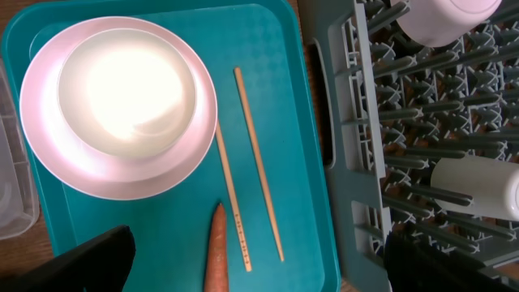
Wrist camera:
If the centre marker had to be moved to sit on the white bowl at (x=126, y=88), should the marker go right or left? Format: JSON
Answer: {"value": "left"}
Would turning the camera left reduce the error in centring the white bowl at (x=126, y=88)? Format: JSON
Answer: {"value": "yes"}
